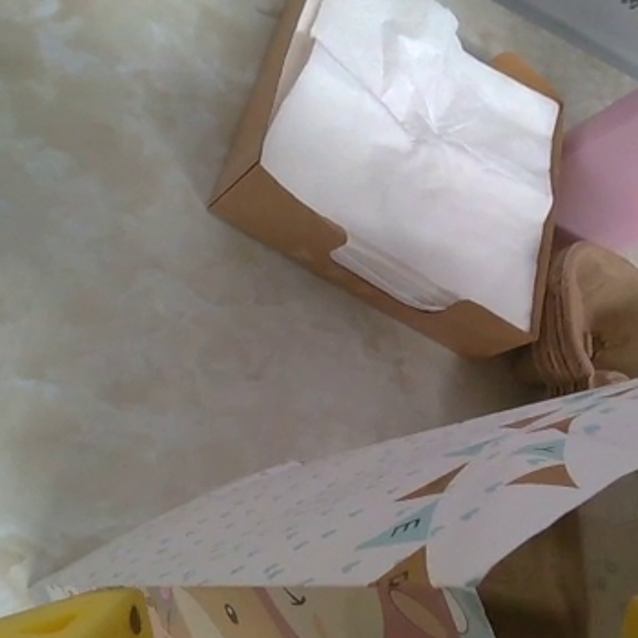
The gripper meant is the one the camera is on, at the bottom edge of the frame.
[INFO] the napkin box located at (x=250, y=199) L/R of the gripper: left
[INFO] the napkin box located at (x=250, y=199) forward offset from the jaw tips along the approach axis: 30.3cm
